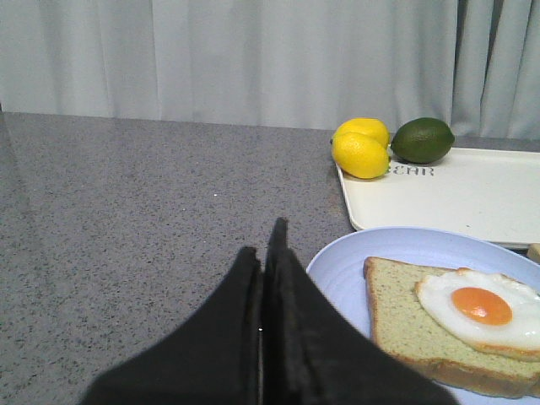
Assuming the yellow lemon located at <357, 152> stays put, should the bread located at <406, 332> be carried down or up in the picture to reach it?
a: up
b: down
a
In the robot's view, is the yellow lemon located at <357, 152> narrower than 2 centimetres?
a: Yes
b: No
b
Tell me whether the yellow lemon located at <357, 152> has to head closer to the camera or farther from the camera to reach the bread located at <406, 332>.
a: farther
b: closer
b
